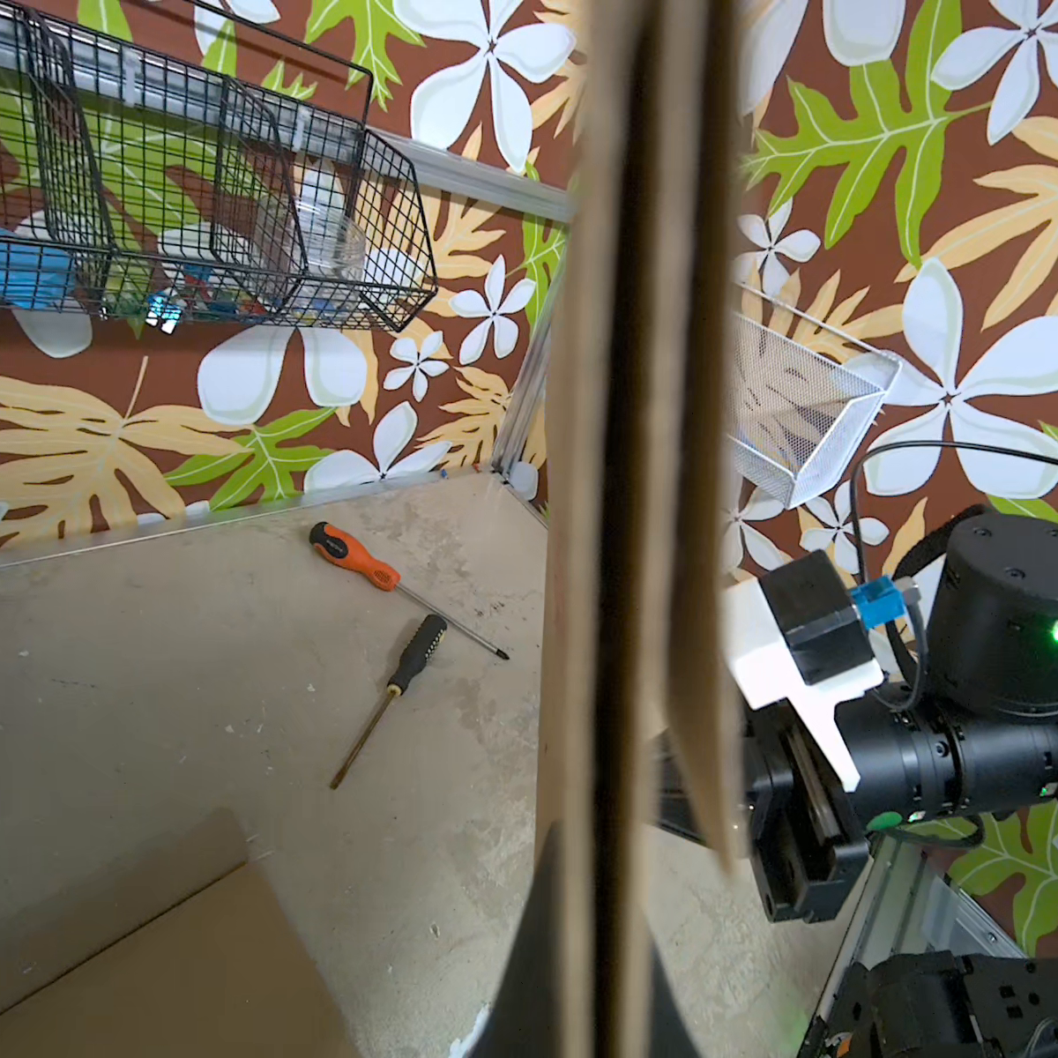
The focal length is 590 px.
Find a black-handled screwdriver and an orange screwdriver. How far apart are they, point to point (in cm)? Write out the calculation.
Black-handled screwdriver: pixel (431, 629), depth ≈ 62.0 cm
Orange screwdriver: pixel (338, 545), depth ≈ 65.5 cm
Gap across the image ≈ 13.9 cm
Depth gap = 65.5 − 62.0 = 3.5 cm
Total distance = √(gap across the image² + depth gap²) = √(13.9² + 3.5²) = 14.3 cm
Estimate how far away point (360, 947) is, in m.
0.414
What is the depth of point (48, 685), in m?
0.459
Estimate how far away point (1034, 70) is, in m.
0.505
